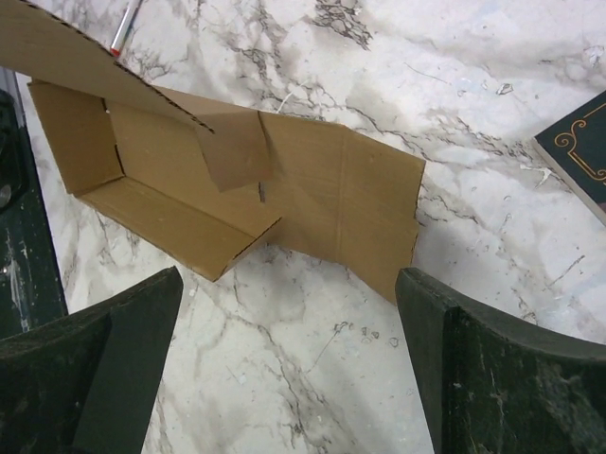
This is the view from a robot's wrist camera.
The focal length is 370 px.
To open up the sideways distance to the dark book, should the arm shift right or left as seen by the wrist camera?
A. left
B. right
A.

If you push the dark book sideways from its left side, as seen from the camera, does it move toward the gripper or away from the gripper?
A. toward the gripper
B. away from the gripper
B.

